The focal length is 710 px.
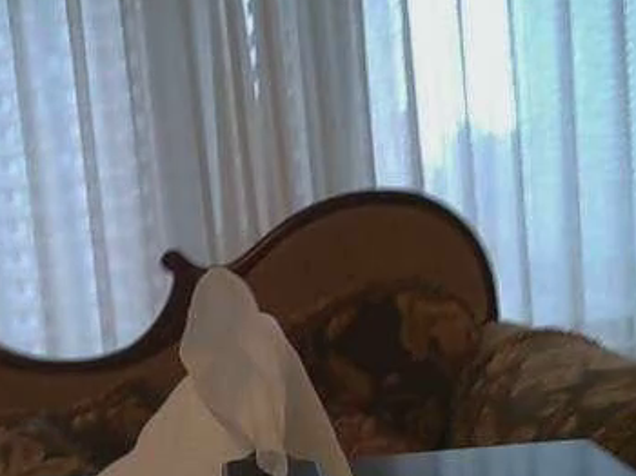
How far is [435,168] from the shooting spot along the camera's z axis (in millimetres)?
2479

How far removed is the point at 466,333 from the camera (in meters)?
1.575

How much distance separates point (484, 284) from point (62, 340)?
1398 millimetres

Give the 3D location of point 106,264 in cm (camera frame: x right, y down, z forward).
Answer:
(-71.7, 8.8, 235.0)

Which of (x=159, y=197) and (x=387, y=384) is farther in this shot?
(x=159, y=197)

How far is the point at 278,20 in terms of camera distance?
244.3cm

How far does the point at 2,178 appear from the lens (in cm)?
231.7

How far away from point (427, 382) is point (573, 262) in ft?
3.856

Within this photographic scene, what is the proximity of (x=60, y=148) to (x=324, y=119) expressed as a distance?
2.914ft

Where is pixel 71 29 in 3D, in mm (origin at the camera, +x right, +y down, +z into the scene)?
(-816, -689, 2343)

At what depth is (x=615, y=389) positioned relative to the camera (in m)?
1.073

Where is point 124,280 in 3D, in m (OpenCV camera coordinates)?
(-0.657, 0.143, 2.356)

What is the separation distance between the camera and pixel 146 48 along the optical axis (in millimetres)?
2371

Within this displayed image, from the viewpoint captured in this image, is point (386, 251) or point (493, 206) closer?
point (386, 251)

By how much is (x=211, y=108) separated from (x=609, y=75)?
1315mm

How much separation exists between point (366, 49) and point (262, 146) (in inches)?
18.41

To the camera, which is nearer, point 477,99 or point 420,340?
point 420,340

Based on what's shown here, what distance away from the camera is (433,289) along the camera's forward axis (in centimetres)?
159.6

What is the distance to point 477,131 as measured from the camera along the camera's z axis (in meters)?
2.490

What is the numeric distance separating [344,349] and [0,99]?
152.9 cm

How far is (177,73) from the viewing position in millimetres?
2384
